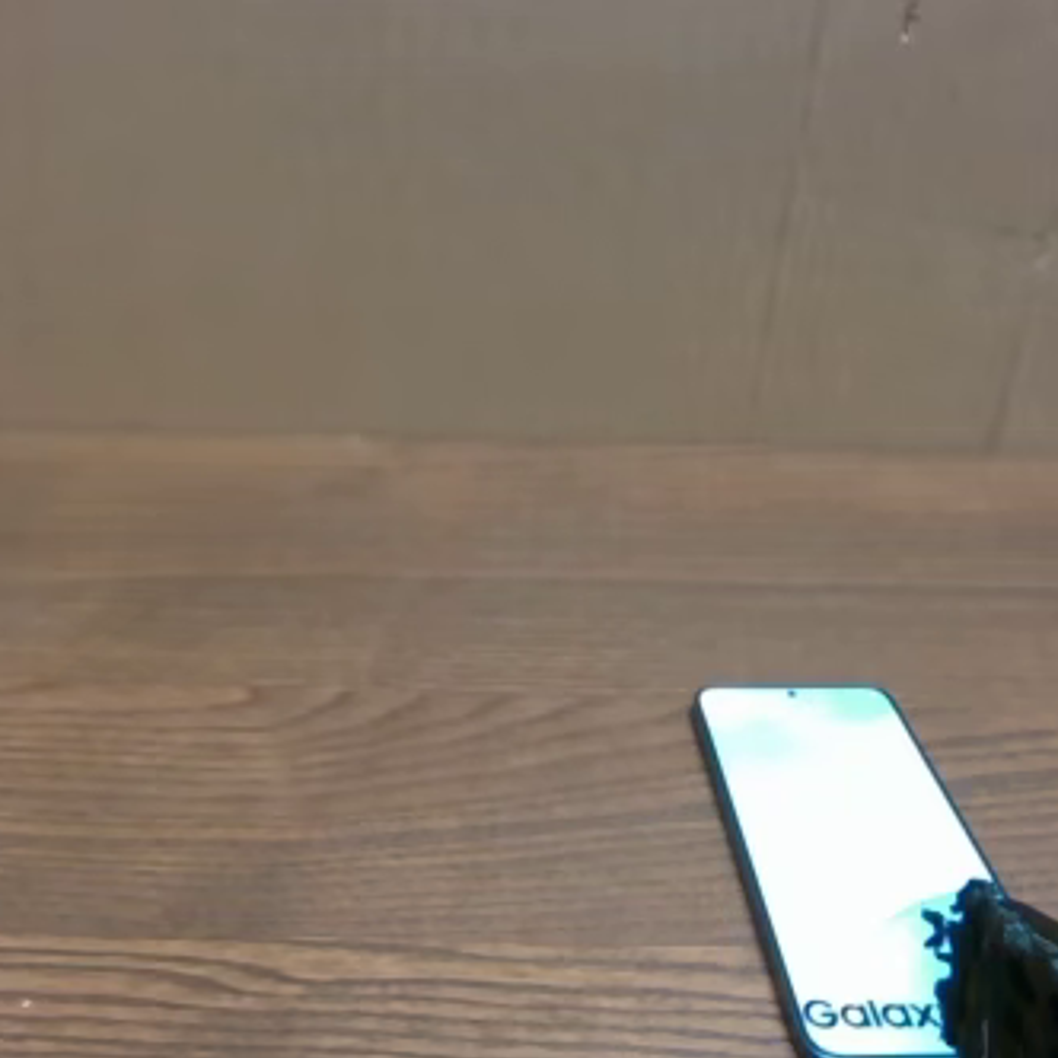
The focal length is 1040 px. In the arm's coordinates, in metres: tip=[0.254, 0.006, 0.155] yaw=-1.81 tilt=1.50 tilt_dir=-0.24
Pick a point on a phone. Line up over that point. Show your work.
Phone: at (855, 846)
Spot straight below the gripper: below the image
Offset right in the image ~ 0.130 m
Offset up in the image ~ 0.174 m
Image right, in the arm's axes = (cos(yaw), sin(yaw)) = (cos(-1.81), sin(-1.81)) = (-0.237, -0.972)
Image up, in the arm's axes = (-sin(yaw), cos(yaw)) = (0.972, -0.237)
Move = offset right * image right + offset up * image up = 0.130 * (-0.237, -0.972) + 0.174 * (0.972, -0.237) = (0.138, -0.168) m
New position = tip + move = (0.254, 0.006) + (0.138, -0.168) = (0.392, -0.162) m
Distance to move = sqrt(0.138**2 + (-0.168)**2) = 0.217 m
Lined up before moving (within 0.02 m)? 0.217 >= 0.02, so no
